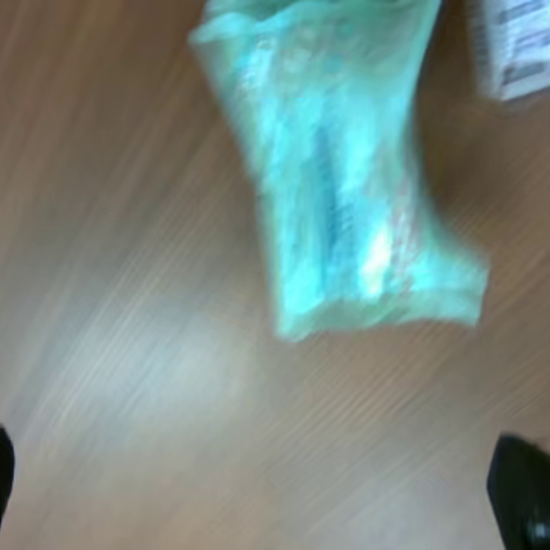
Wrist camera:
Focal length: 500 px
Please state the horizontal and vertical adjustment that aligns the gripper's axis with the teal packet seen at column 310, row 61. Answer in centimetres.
It's 1.9 centimetres right and 6.7 centimetres up.
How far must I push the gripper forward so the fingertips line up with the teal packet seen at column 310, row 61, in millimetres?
The teal packet seen at column 310, row 61: 106 millimetres.
